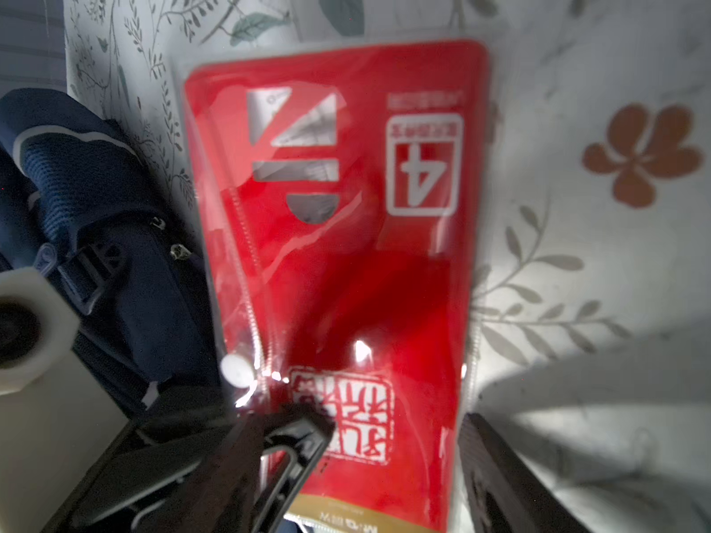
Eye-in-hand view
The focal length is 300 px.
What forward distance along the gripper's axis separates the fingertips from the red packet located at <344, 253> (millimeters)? 19 millimeters
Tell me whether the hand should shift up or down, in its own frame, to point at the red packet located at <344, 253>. up
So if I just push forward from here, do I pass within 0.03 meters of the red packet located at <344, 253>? no
